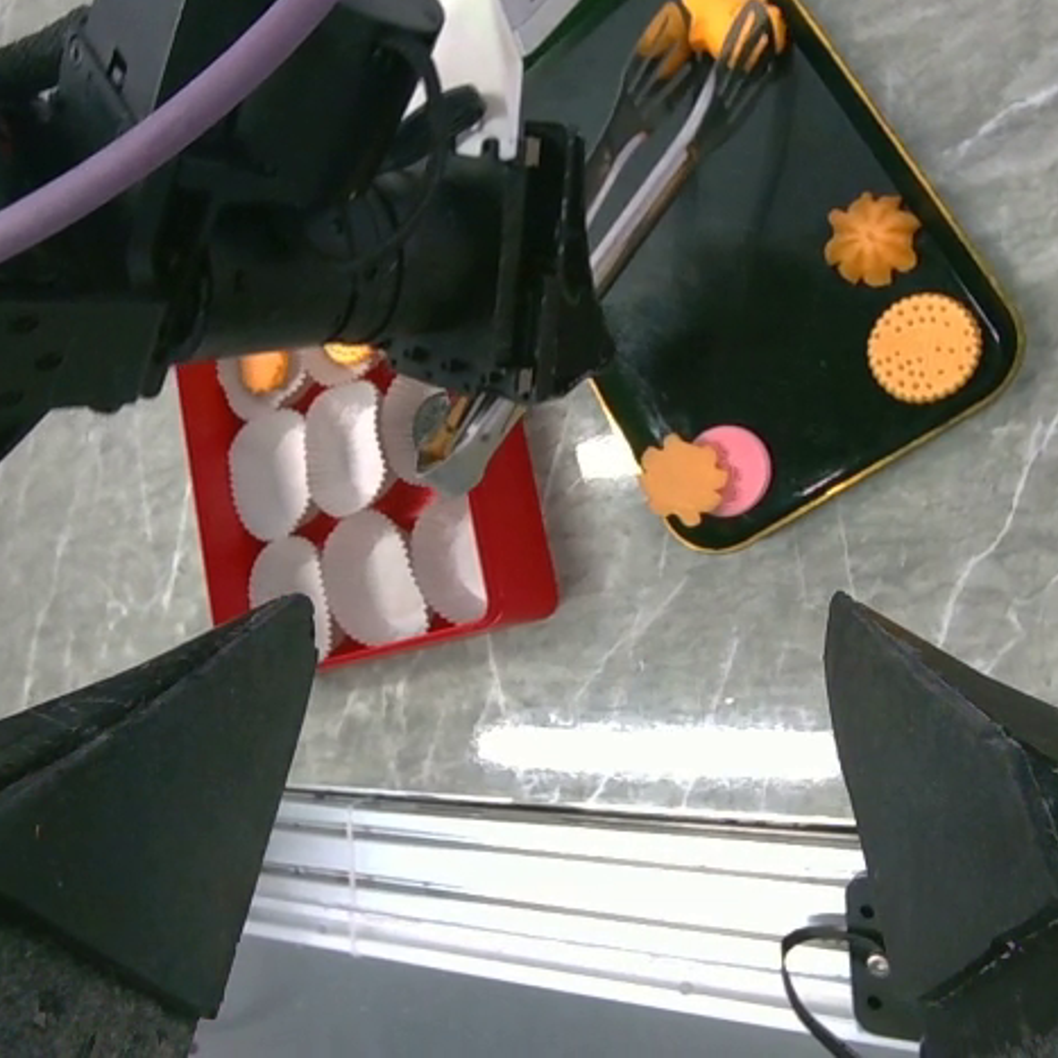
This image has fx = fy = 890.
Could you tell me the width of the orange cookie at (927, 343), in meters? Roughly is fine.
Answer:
0.05
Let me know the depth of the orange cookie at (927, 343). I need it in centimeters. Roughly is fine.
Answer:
39
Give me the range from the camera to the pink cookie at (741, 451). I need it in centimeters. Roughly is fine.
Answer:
43
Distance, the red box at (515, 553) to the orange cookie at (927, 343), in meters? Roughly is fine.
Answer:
0.22
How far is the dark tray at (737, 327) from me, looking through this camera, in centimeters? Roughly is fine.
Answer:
45
